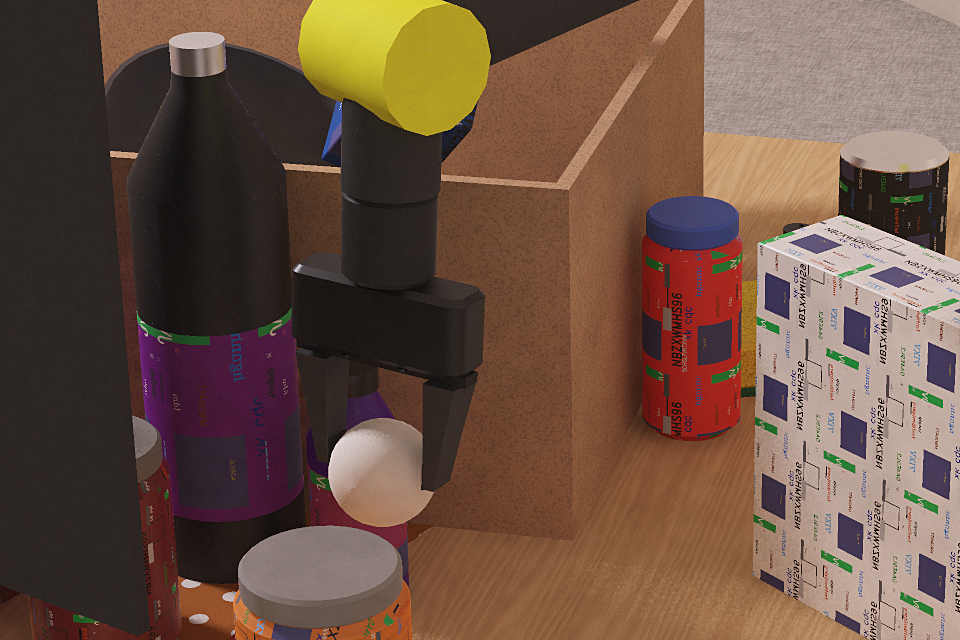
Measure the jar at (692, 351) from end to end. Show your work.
Real span ≈ 15.2 cm
Opposite edges: (692, 196), (692, 440)
Apparent span = 440 - 196 = 244 px
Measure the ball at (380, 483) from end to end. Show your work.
Real span ≈ 5.6 cm
Opposite edges: (367, 420), (389, 526)
Apparent span = sqrt((389 - 367)^2 + (526 - 420)^2) = 108 px
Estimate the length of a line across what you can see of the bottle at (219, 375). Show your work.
Real span ≈ 31.7 cm
Opposite edges: (195, 32), (234, 582)
Apparent span = sqrt((234 - 195)^2 + (582 - 32)^2) = 551 px
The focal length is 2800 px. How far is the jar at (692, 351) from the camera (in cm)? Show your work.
Distance = focal length * real span / apparent span = 2800 * 15.2 / 244 = 174.4 cm
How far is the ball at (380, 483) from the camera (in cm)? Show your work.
Distance = focal length * real span / apparent span = 2800 * 5.6 / 108 = 145.2 cm
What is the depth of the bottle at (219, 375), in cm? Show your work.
Distance = focal length * real span / apparent span = 2800 * 31.7 / 551 = 161.1 cm
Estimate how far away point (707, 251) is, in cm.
170.6
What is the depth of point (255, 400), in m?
1.565
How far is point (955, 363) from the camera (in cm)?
141.5
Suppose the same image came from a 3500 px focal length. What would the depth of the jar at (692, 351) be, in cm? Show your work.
Distance = focal length * real span / apparent span = 3500 * 15.2 / 244 = 218.0 cm
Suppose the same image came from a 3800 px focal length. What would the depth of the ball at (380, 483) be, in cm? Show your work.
Distance = focal length * real span / apparent span = 3800 * 5.6 / 108 = 197.0 cm
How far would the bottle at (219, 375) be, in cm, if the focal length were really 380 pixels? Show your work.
Distance = focal length * real span / apparent span = 380 * 31.7 / 551 = 21.9 cm
